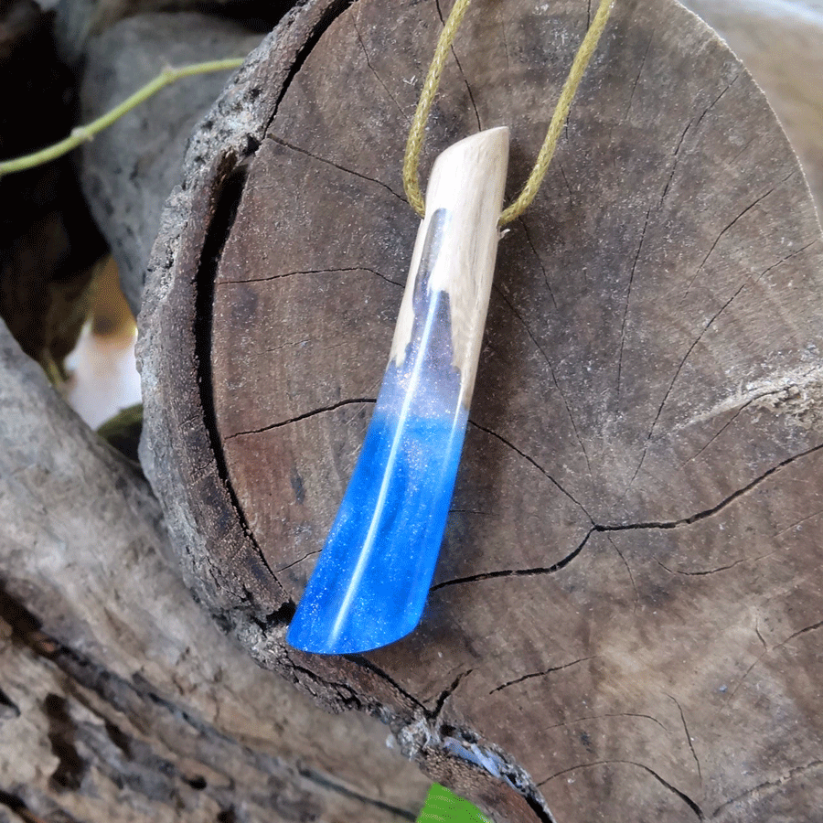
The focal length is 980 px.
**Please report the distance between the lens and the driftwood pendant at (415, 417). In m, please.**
About 0.109 metres

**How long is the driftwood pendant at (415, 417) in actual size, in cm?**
About 6.0 centimetres

